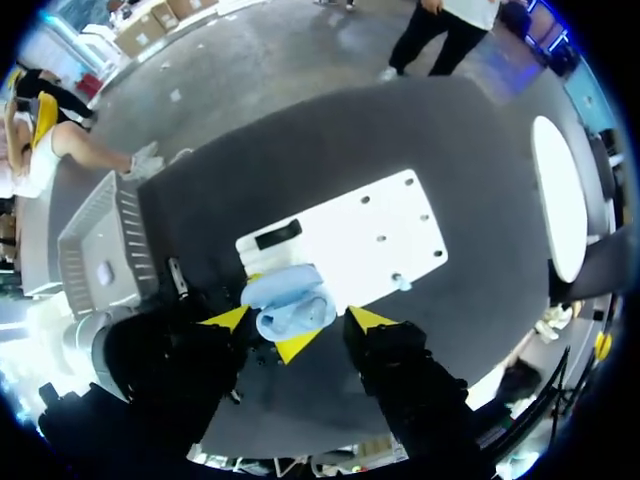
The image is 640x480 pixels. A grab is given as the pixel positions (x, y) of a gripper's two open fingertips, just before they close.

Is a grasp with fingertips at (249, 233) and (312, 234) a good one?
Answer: No

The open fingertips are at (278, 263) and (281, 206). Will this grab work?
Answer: No

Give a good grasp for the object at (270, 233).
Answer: [[251, 246], [310, 222]]

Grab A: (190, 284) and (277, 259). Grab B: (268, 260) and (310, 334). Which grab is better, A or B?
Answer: B

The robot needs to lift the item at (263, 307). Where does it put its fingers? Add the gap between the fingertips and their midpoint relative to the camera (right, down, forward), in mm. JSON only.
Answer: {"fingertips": [[245, 311], [344, 279]], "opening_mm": 71, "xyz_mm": [-10, 42, 136]}

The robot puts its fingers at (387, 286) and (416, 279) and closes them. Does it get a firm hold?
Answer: Yes

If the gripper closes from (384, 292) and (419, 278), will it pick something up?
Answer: Yes

